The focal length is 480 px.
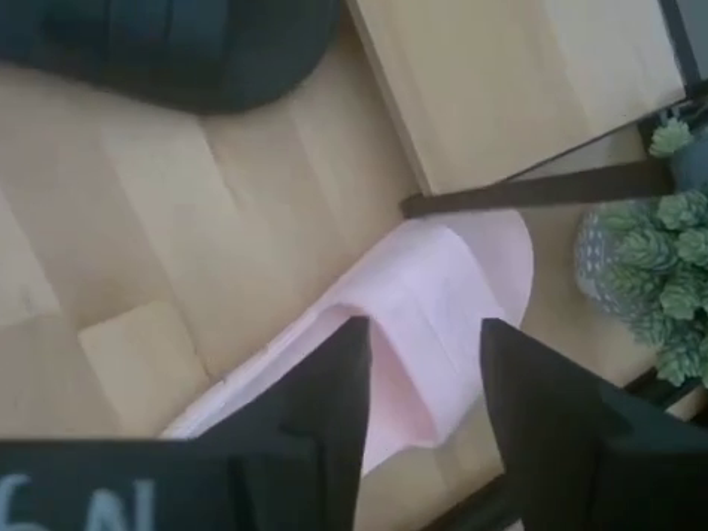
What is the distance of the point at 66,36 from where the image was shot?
0.207 meters

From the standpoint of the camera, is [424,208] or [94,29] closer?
[94,29]

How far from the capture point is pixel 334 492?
6.2cm

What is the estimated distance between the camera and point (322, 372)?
0.076m

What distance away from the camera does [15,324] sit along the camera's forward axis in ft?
0.767

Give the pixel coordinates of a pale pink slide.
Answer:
(424,333)

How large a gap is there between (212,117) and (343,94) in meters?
0.073

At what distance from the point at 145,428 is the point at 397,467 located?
0.139 meters

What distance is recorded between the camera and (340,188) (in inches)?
10.94

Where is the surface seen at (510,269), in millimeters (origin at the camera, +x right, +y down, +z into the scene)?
(90, 2, 274)

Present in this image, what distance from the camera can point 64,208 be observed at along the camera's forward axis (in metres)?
0.240

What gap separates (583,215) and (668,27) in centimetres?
12.7

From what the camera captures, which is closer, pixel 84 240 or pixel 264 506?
pixel 264 506

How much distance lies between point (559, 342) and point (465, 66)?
0.608 feet

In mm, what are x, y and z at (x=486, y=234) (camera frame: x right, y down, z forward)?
(74, -17, 267)

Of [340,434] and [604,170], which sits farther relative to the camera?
[604,170]

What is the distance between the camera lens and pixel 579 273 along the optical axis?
12.03 inches

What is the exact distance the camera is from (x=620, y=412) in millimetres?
63
